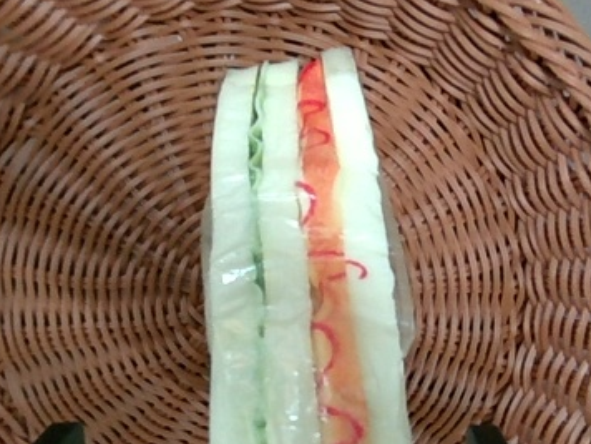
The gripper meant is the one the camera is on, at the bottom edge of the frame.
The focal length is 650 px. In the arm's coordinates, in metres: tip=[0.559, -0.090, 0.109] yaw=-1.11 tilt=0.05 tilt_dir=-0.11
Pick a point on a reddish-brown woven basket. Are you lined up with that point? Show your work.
Reddish-brown woven basket: pixel (4, 193)
Where the gripper would land: (280, 434)
Offset right in the image ≈ -0.110 m
Offset up in the image ≈ 0.055 m
Image right, in the arm's axes = (cos(yaw), sin(yaw)) = (cos(-1.11), sin(-1.11)) = (0.445, -0.896)
Image up, in the arm's axes = (-sin(yaw), cos(yaw)) = (0.896, 0.445)
Move = offset right × image right + offset up × image up = -0.110 × (0.445, -0.896) + 0.055 × (0.896, 0.445) = (0.000, 0.123) m
Goal = tip + move = (0.559, -0.090) + (0.000, 0.123) = (0.559, 0.033) m
Length of the move = √(0.000² + 0.123²) = 0.123 m
Lined up (within 0.02 m)? 0.123 ≥ 0.02, so no
